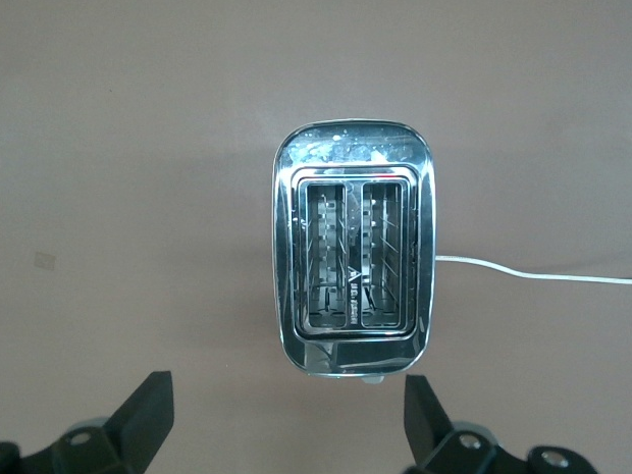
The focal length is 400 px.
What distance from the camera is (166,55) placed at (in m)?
0.528

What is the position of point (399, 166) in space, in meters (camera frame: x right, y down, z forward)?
(0.076, -0.064, 0.361)

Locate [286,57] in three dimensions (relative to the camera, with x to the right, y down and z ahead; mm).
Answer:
(-39, -239, 525)

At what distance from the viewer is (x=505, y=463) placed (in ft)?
0.334

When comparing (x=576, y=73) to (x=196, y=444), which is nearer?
(x=576, y=73)

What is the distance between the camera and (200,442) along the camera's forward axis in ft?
1.967

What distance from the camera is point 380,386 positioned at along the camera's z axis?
58.3cm

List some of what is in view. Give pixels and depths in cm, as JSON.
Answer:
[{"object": "toaster", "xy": [355, 250], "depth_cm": 37.6}]

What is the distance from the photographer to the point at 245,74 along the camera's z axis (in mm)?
529

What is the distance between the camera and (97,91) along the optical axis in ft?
1.756

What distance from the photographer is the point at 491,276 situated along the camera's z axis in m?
0.559

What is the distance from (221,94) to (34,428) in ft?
1.894

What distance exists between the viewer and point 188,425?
0.596 metres

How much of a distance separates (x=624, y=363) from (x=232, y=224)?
60.5 cm

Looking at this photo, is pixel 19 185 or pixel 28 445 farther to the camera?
pixel 28 445

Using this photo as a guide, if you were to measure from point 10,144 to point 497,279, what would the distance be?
27.91 inches

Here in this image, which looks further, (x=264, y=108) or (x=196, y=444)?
(x=196, y=444)

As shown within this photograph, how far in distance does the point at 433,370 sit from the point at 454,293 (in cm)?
12.1
